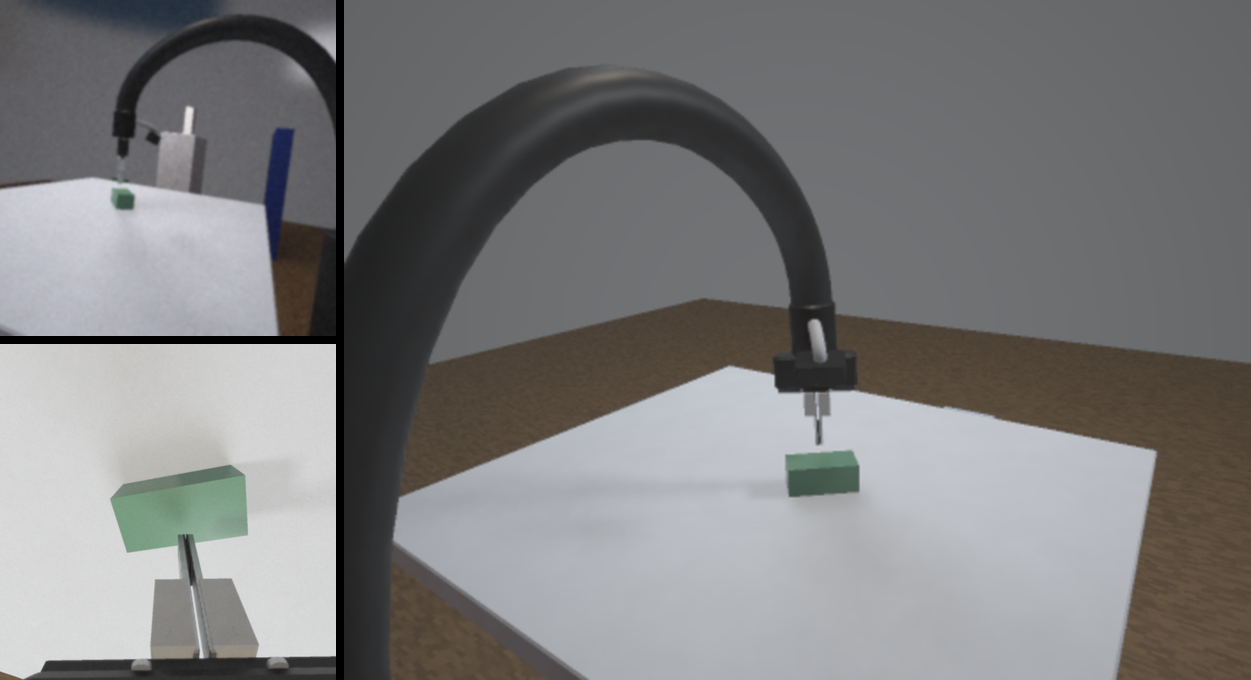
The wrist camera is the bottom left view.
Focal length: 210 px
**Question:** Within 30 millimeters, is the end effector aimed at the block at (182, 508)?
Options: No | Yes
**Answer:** Yes

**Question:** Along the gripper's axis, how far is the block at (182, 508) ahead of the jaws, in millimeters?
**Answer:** 18 millimeters

